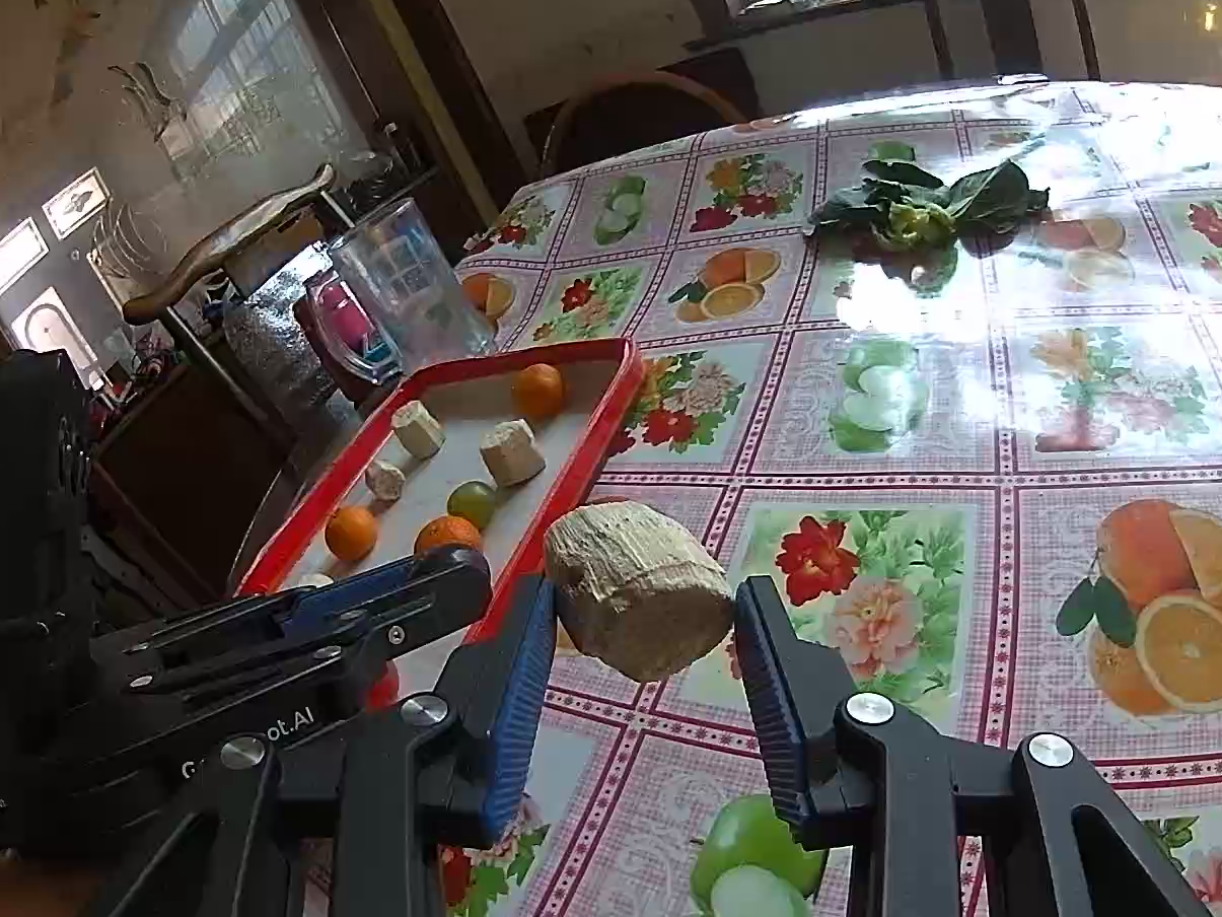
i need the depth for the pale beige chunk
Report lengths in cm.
11 cm
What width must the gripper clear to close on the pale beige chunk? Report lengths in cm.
3 cm
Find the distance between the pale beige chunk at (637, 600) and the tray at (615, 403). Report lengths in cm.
23 cm
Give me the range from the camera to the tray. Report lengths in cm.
34 cm
